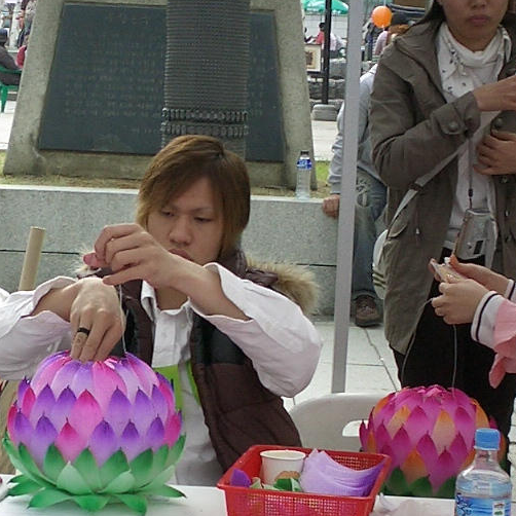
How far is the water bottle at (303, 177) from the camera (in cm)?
610.0
